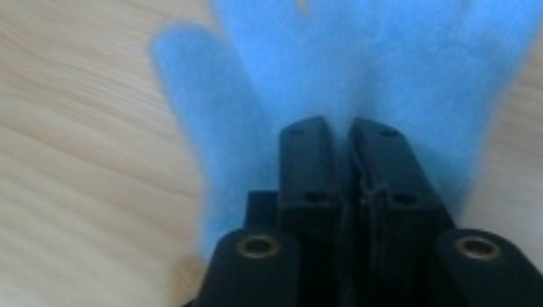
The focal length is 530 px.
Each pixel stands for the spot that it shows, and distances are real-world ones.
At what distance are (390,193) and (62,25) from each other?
0.173 m

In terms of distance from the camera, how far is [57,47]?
205 millimetres

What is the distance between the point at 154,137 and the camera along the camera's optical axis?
0.185 metres

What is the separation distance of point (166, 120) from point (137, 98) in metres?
0.015

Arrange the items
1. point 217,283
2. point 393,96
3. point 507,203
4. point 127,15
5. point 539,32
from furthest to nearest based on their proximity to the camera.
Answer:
point 127,15 > point 539,32 > point 507,203 > point 393,96 > point 217,283

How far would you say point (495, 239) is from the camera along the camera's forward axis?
0.074 metres

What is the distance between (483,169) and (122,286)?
0.119 meters

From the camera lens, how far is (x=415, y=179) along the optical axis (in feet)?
0.275

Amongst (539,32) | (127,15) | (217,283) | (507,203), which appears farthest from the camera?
(127,15)

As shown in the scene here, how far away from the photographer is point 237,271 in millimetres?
68

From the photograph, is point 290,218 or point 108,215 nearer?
point 290,218

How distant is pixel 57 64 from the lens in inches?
7.96

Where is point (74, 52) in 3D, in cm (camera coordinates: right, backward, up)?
(-7.6, -20.3, 3.9)

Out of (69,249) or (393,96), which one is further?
(69,249)

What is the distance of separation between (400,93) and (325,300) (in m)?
0.062

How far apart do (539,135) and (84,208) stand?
152 mm

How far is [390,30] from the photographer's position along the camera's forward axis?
127 millimetres

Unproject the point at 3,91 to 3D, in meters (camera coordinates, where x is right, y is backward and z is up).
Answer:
(-0.101, -0.200, 0.023)

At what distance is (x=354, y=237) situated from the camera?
89 mm

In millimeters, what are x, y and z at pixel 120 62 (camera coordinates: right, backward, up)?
(-57, -199, 34)

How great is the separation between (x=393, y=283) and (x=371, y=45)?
0.065 m

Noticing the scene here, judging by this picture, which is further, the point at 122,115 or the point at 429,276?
the point at 122,115

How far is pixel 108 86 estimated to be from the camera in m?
0.196
